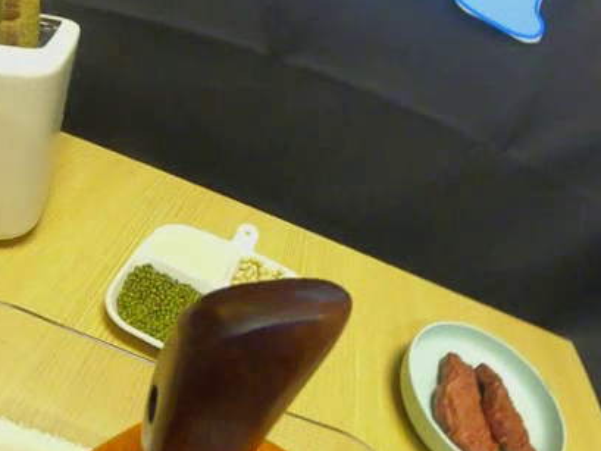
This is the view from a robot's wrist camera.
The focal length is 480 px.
### Estimate the extra distance from the camera to the plate at [531, 397] compared with the wooden spoon at [225, 397]. Use a full sentence.
The front-to-back separation from the wooden spoon at [225, 397] back to the plate at [531, 397] is 345 mm.

### I want to know how far the plate at [531, 397] is from the wooden spoon at [225, 397]. Use a full sentence.
Measured in 3D, the distance from the plate at [531, 397] to the wooden spoon at [225, 397] is 462 mm.

### Point [350, 172] from point [365, 426], distance? Use a full sentence.
The 3D distance between point [350, 172] and point [365, 426] comes to 400 mm.

### Depth order question: does point [378, 390] come after point [350, 172] going away from the camera? Answer yes or no.
no

### checking depth order, point [484, 156] or point [365, 426] nearer the camera? Use a full sentence.
Between point [484, 156] and point [365, 426], the one that comes first in depth is point [365, 426].

### How much distance lies between point [378, 390] and point [49, 429], point to point? Use a full sentence.
The estimated distance from point [49, 429] to point [378, 390] is 255 mm.

